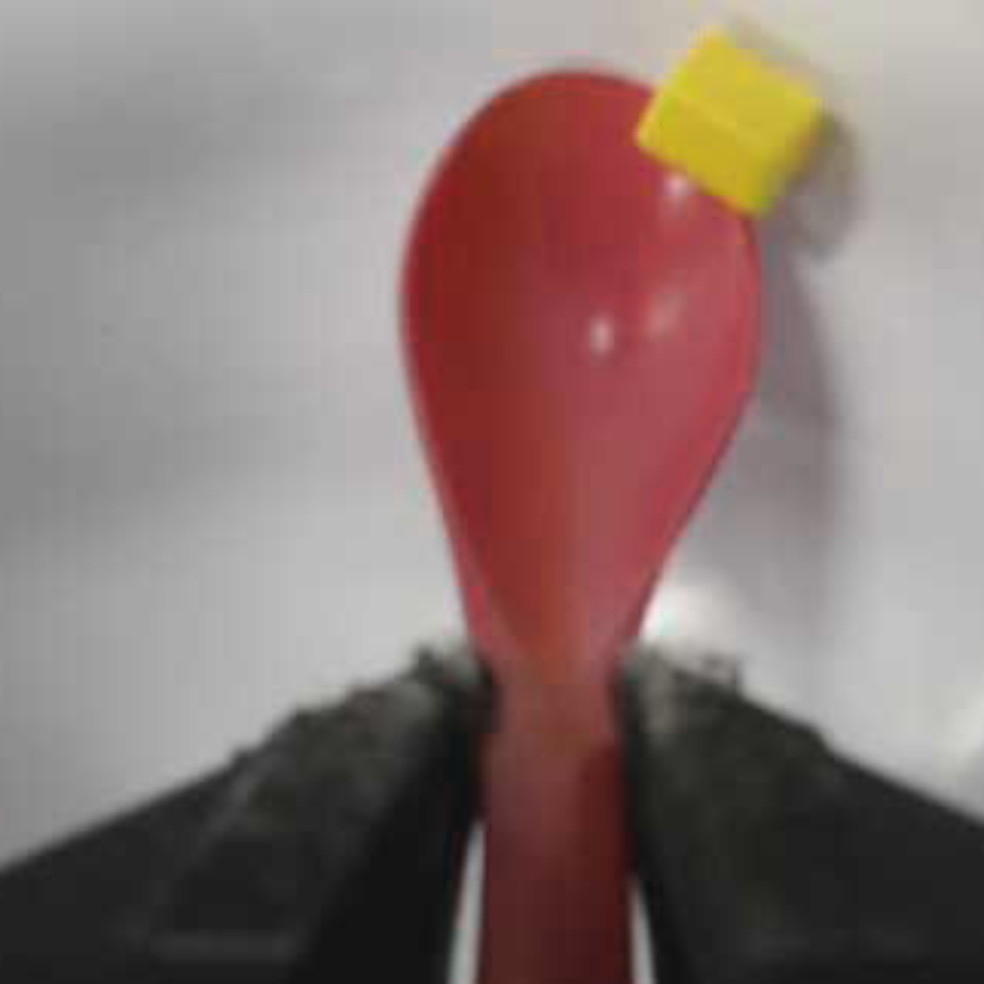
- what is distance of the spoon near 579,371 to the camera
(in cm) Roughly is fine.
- It's about 18 cm away.
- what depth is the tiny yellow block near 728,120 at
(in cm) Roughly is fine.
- It's roughly 19 cm from the lens.
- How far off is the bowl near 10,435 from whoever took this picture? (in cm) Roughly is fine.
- That's 22 cm.
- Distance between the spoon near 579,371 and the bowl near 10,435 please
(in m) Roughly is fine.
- Roughly 0.07 m.
